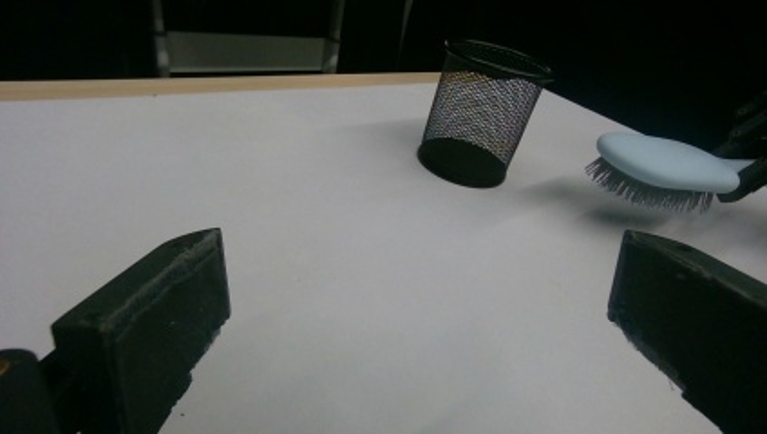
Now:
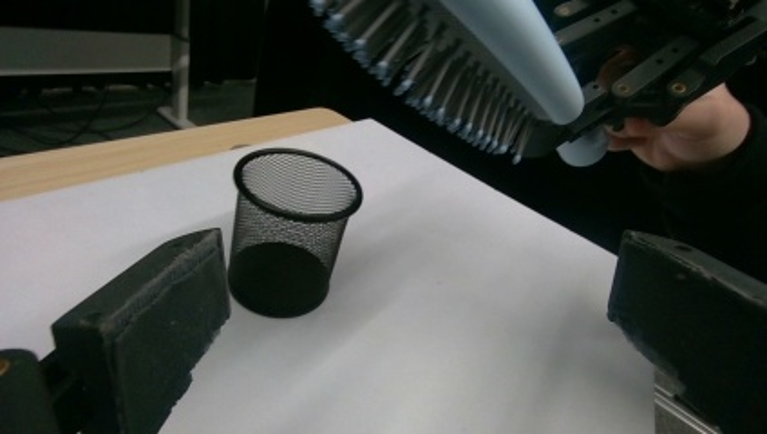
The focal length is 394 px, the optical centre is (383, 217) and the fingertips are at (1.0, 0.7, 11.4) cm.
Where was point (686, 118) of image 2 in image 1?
out of view
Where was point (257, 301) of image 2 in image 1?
[444, 169]
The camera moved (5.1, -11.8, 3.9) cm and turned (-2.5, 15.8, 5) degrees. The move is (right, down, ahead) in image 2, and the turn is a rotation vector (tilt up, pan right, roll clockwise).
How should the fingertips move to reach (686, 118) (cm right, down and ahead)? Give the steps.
Same point in image 1: out of view, so can't triangulate
Estimated depth ≈ 20.7 cm
Right of the camera ≈ 16.1 cm
Down from the camera ≈ -5.3 cm
Offset = (right, down, depth) - fingertips = (16.1, -5.3, 20.7) - (1.0, 0.7, 11.4) = (15.1, -6.0, 9.3) cm
If I closed now, would that point be between the fingertips? no
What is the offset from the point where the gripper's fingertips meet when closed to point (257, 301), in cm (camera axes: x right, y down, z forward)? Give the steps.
Same point in image 1: (444, 169)
Lens distortion: small
Without the rotation = (444, 169) rotated by (2.5, -15.8, -5) degrees = (330, 151)
Parallax in y = 151 - 301 = -150 px
Pixels from centre = 151 - 217 = -66 px
Depth = (focal length · move down - pixels from centre · move ahead) / parallax = (394 · (-11.8) - (-66) · 3.9) / (-150) = (-4649.2 - (-257.4)) / (-150) = -4391.8 / (-150) = 29.3 cm
Right of the camera = (x - centre x) · depth / focal length = (257 - 383) · 29.3 / 394 = -9.4 cm
Down from the camera = (y - centre y) · depth / focal length = (301 - 217) · 29.3 / 394 = 6.2 cm
Offset = (right, down, depth) - fingertips = (-9.4, 6.2, 29.3) - (1.0, 0.7, 11.4) = (-10.4, 5.5, 17.9) cm
If I closed now, would that point be between the fingertips? no
